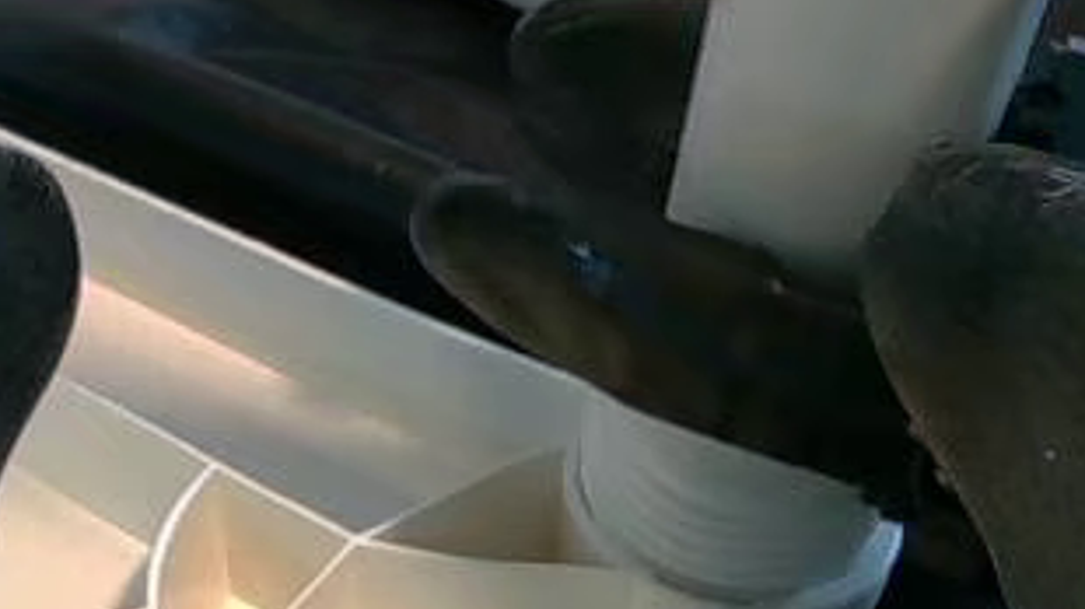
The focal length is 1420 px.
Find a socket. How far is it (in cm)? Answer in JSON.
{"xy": [733, 519], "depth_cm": 19.6}
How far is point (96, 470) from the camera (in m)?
0.260
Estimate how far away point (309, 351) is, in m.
0.276
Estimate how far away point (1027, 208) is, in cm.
8.3
